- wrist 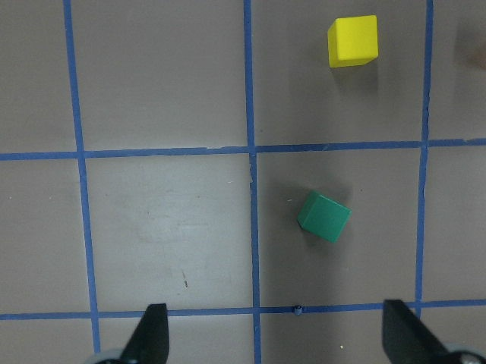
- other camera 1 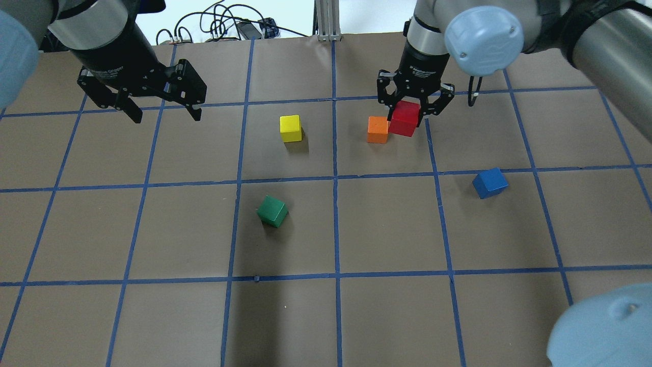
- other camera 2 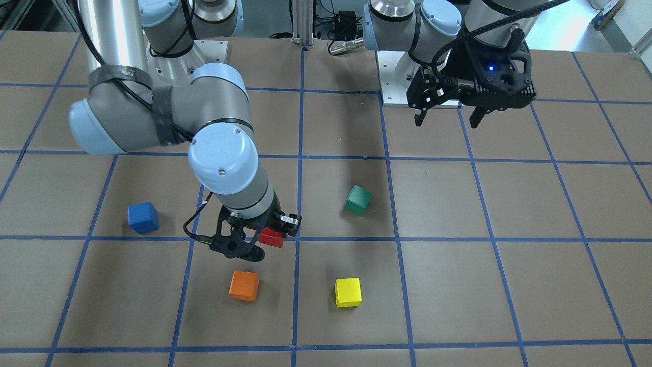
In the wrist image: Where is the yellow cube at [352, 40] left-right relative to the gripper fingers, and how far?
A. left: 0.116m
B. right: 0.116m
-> B
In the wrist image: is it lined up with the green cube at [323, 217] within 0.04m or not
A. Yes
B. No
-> B
